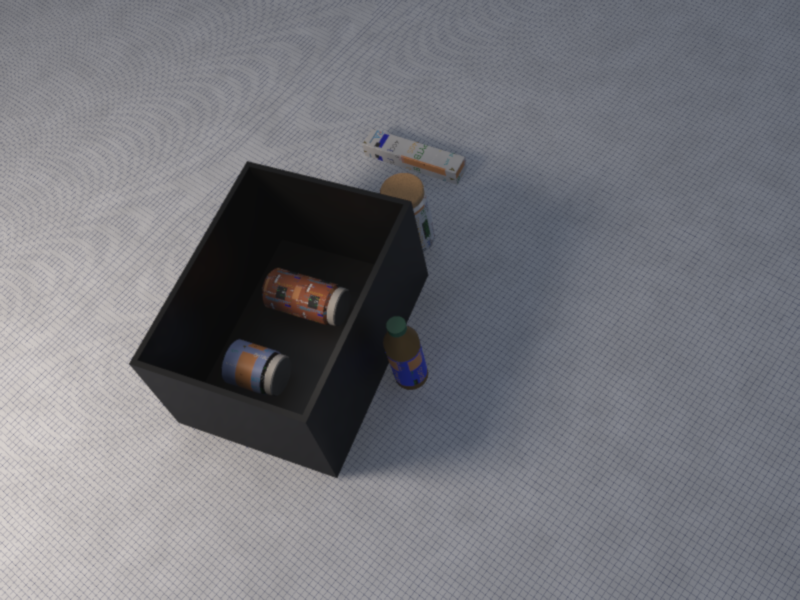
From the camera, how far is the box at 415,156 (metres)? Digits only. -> 1.82
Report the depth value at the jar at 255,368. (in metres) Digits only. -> 1.59
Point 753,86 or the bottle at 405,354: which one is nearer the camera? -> bottle at 405,354
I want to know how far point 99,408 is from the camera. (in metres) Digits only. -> 1.69
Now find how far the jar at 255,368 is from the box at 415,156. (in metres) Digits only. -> 0.52
